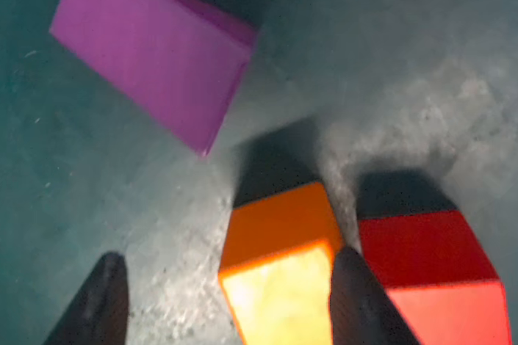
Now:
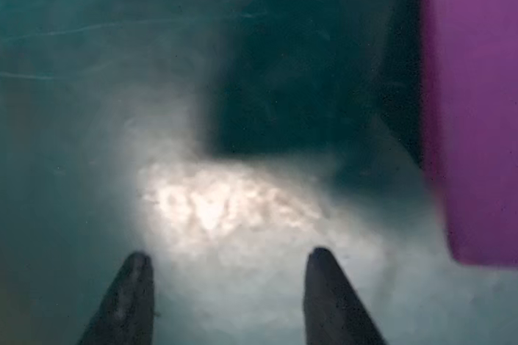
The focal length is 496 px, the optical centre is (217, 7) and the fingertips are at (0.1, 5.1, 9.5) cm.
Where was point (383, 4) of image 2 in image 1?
[7, 2]
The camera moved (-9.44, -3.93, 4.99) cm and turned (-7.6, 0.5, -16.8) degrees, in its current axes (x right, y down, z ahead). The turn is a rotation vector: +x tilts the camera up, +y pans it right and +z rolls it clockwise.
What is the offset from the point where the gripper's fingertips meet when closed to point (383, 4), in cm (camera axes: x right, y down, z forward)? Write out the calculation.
Match in image 1: (7, 2)
Lens distortion: small
Corrected for the turn = (7, 2) rotated by (7.6, -0.5, 16.8) degrees = (18, -126)
Disparity in x = 18 − 383 = -365 px
Pixels from centre = 18 − 217 = -199 px
Depth = (focal length × move right − pixels from centre × move ahead) / disparity = (496 × (-9.44) − (-199) × 4.99) / (-365) = (-4682.24 − (-993.01)) / (-365) = -3689.23 / (-365) = 10.1 cm
Right of the camera = (x − centre x) × depth / focal length = (383 − 217) × 10.1 / 496 = 3.4 cm
Down from the camera = (y − centre y) × depth / focal length = (4 − 7) × 10.1 / 496 = -0.1 cm
Offset = (right, down, depth) − fingertips = (3.4, -0.1, 10.1) − (0.1, 5.1, 9.5) = (3.3, -5.2, 0.6) cm
Between the fingers? no
